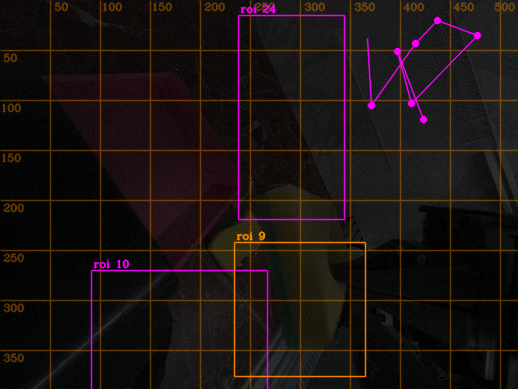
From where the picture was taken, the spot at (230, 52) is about 538 millimetres away.
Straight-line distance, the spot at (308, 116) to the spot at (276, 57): 206 millimetres.
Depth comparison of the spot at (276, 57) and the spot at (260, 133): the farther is the spot at (276, 57).
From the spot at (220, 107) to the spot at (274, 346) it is 474 millimetres.
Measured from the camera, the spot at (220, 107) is 479 millimetres away.
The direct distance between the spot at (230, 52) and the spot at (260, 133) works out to 201 millimetres.
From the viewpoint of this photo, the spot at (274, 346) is 426 millimetres away.
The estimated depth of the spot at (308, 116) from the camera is 718 millimetres.
